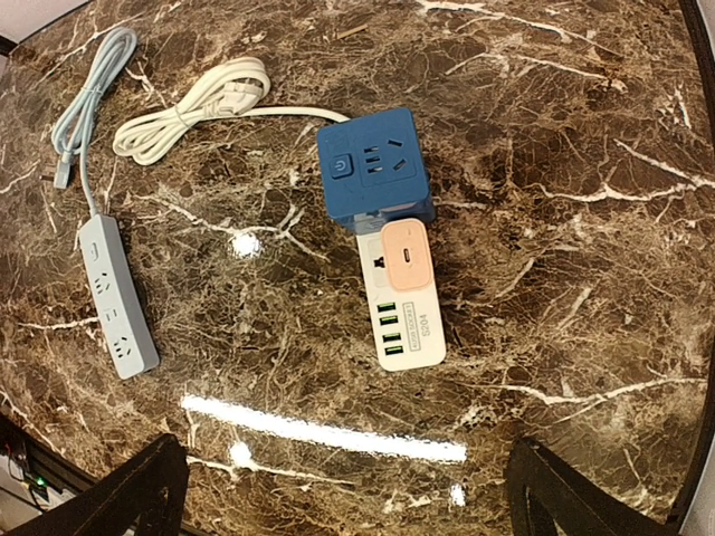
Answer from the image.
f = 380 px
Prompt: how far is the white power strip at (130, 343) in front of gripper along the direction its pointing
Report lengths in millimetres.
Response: 202 mm.

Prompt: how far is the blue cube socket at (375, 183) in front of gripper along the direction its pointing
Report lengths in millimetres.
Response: 147 mm.

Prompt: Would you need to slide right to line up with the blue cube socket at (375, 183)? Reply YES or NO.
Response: YES.

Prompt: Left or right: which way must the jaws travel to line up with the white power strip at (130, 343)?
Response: Left.

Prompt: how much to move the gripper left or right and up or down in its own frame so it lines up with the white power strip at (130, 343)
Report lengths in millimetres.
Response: Left by 213 mm / down by 120 mm.

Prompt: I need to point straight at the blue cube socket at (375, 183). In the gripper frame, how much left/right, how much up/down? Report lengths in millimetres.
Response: Right by 15 mm / up by 40 mm.

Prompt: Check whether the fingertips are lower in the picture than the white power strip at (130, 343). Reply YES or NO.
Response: YES.

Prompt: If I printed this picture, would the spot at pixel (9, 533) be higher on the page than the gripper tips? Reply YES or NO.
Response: NO.

